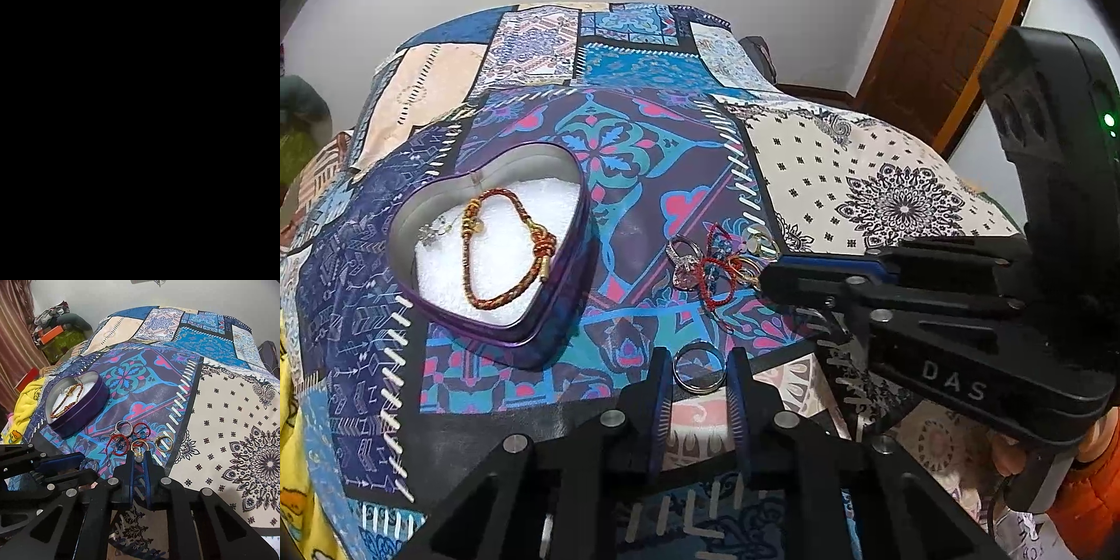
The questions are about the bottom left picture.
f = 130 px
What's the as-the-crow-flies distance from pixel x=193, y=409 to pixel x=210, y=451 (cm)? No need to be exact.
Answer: 5 cm
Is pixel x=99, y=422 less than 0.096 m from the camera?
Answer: nope
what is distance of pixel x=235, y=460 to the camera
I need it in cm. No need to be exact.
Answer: 11 cm
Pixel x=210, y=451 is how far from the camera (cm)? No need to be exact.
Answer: 13 cm
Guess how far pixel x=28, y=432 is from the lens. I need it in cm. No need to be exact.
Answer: 20 cm
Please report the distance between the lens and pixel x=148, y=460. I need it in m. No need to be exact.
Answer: 0.10 m
